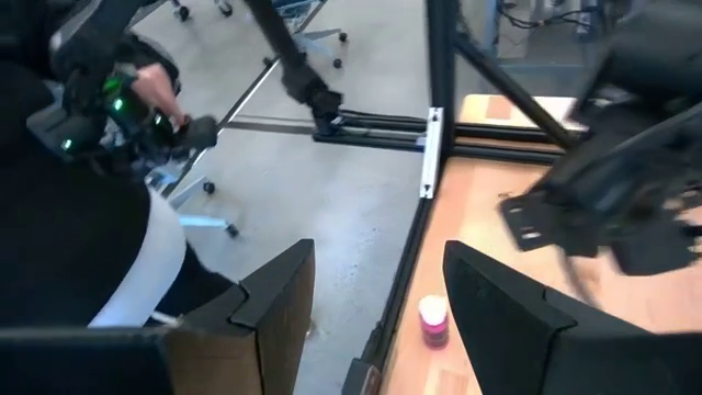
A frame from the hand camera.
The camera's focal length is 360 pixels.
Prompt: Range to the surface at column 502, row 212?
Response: 0.36 m.

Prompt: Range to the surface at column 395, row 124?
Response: 0.73 m.

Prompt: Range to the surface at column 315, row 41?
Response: 2.89 m.

